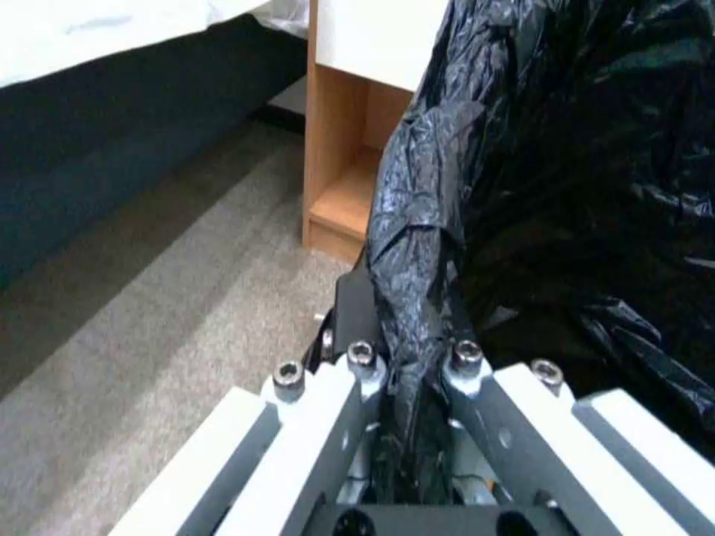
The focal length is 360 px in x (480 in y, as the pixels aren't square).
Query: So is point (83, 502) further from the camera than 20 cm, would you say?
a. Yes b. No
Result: a.
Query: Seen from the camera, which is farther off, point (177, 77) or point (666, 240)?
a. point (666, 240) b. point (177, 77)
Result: b.
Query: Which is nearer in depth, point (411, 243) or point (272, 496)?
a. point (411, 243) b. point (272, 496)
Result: b.
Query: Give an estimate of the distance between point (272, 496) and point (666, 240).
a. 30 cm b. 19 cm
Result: b.
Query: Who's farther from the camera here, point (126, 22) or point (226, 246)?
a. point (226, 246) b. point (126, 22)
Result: a.
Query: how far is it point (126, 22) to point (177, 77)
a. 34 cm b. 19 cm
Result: b.
